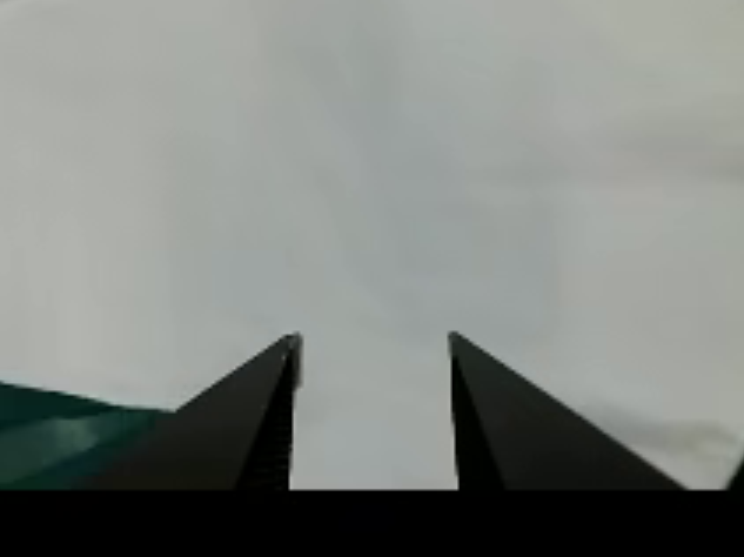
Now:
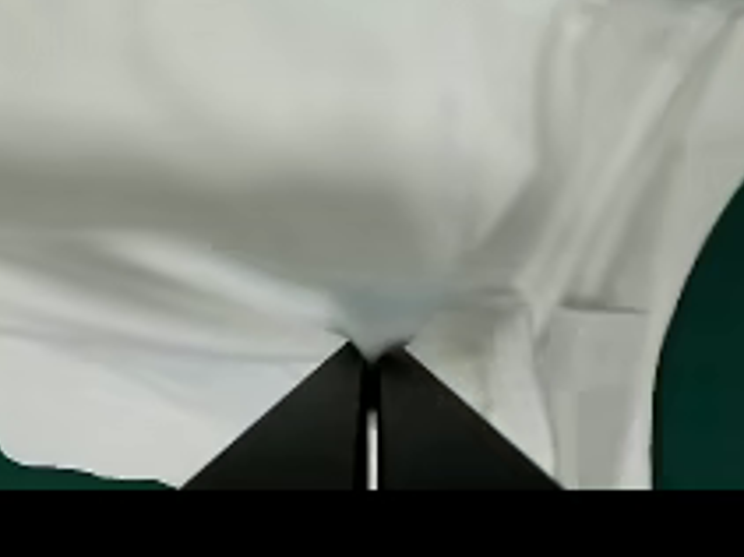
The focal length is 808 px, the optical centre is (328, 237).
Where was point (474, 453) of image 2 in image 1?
on the gripper
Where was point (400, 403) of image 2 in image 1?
on the gripper
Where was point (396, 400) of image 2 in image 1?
on the gripper
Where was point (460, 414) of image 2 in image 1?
on the gripper
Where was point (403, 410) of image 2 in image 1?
on the gripper
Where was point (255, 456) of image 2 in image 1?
on the gripper
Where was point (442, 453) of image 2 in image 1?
on the gripper
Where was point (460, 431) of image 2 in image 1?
on the gripper
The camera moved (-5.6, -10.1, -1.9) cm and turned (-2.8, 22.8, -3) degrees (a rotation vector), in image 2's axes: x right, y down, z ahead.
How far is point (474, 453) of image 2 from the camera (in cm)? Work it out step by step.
Match in image 1: it moves with the camera, so can't triangulate
Depth by eye ≈ 11.2 cm
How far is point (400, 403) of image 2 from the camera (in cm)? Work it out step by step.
Match in image 1: it moves with the camera, so can't triangulate
Depth by eye ≈ 13.1 cm
